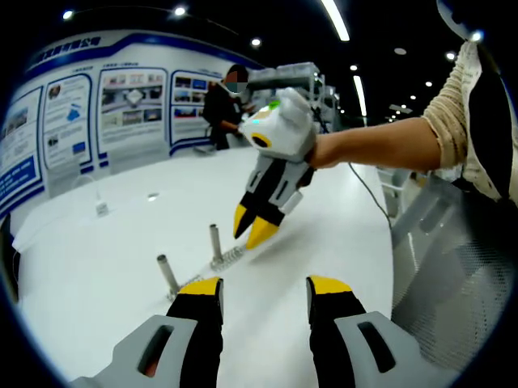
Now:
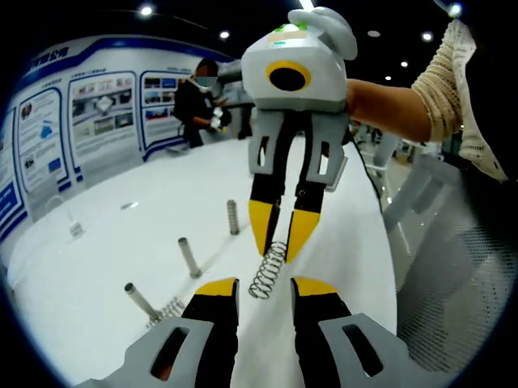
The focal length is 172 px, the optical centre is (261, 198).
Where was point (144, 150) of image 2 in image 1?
[170, 146]
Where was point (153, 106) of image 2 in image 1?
[182, 105]
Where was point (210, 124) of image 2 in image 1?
[237, 129]
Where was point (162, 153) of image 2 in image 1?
[189, 151]
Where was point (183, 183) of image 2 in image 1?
[210, 182]
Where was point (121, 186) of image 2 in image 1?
[148, 177]
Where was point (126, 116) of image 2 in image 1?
[155, 112]
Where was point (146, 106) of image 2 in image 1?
[176, 104]
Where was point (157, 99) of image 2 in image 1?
[187, 98]
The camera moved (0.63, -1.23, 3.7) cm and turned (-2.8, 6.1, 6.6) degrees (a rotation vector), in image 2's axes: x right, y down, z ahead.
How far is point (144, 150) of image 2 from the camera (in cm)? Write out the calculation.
Match in image 1: (170, 146)
Lens distortion: too large to triangulate
Depth by eye ≈ 180.5 cm
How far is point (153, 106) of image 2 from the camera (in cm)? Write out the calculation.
Match in image 1: (182, 105)
Lens distortion: too large to triangulate
Depth by eye ≈ 171.5 cm
